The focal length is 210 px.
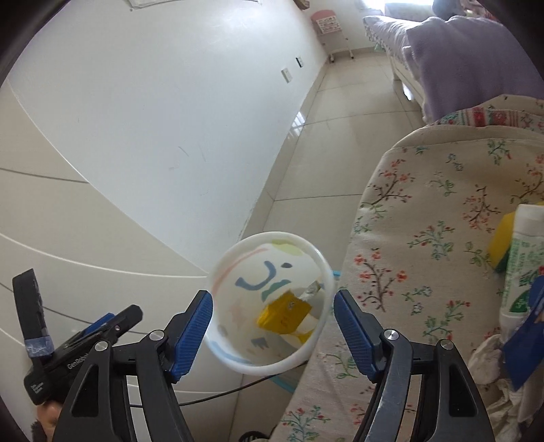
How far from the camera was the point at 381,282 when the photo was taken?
6.80 inches

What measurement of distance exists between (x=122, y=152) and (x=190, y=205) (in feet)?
0.741

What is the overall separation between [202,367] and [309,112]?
54.68 inches

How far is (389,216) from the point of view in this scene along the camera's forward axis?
199 mm

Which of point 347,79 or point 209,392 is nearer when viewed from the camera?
point 209,392

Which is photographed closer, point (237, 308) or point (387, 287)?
point (387, 287)

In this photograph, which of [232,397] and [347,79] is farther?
[347,79]

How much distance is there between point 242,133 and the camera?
2.185 feet

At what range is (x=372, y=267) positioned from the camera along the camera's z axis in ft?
0.604

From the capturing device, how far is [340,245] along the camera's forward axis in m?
0.583

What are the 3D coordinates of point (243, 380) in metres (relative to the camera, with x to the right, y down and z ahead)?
(-0.084, 0.391, 0.479)

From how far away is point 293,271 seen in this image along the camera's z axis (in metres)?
0.362

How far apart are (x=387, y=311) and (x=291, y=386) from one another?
27.0 cm

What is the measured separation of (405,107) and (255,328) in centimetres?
120.5

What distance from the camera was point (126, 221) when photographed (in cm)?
27.7

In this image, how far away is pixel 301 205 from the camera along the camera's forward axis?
73.9 cm

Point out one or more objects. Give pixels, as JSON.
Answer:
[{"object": "yellow wrapper", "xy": [284, 314]}, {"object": "blue packet", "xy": [524, 343]}]

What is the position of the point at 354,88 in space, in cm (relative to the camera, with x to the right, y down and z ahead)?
(57.7, -107.6, 113.2)
